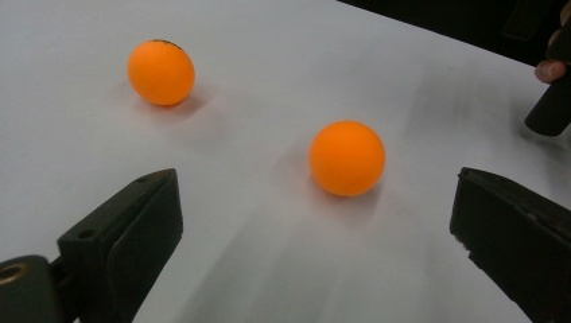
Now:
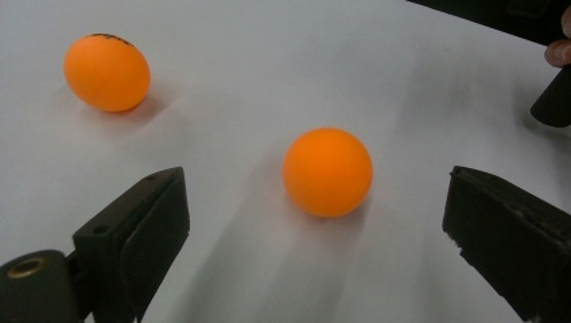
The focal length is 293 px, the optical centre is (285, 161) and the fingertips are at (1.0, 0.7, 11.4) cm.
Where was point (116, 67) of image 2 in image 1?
[168, 68]
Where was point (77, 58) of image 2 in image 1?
[139, 58]
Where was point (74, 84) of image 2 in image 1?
[133, 80]
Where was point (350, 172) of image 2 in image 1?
[367, 156]
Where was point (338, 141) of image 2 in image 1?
[358, 132]
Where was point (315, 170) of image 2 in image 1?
[338, 152]
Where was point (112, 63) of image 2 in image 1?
[165, 65]
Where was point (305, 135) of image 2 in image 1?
[329, 126]
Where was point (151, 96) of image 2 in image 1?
[193, 94]
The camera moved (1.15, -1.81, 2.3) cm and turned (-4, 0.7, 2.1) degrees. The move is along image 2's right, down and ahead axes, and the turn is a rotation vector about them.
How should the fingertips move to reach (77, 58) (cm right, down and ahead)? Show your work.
Same point in image 1: (139, 58)
Lens distortion: small
With the camera's turn undone = (139, 58) rotated by (4, -0.7, -2.1) degrees = (126, 39)
Shift in x = 126 - 77 = 49 px
Pixels from centre = 126 - 285 = -159 px
Depth = (focal length × move right - pixels from centre × move ahead) / shift = (293 × 1.15 - (-159) × 2.3) / 49 = (336.95 - (-365.7)) / 49 = 702.65 / 49 = 14.3 cm
Right of the camera ≈ -10.3 cm
Down from the camera ≈ -5.1 cm
Offset = (right, down, depth) - fingertips = (-10.3, -5.1, 14.3) - (1.0, 0.7, 11.4) = (-11.3, -5.8, 2.9) cm
Between the fingers? no
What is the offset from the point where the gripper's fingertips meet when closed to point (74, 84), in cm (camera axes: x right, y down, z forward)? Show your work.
Same point in image 1: (133, 80)
Lens distortion: small
With the camera's turn undone = (133, 80) rotated by (4, -0.7, -2.1) degrees = (122, 63)
Shift in x = 122 - 74 = 48 px
Pixels from centre = 122 - 285 = -163 px
Depth = (focal length × move right - pixels from centre × move ahead) / shift = (293 × 1.15 - (-163) × 2.3) / 48 = (336.95 - (-374.9)) / 48 = 711.85 / 48 = 14.8 cm
Right of the camera ≈ -10.8 cm
Down from the camera ≈ -4.0 cm
Offset = (right, down, depth) - fingertips = (-10.8, -4.0, 14.8) - (1.0, 0.7, 11.4) = (-11.8, -4.7, 3.4) cm
Between the fingers? no
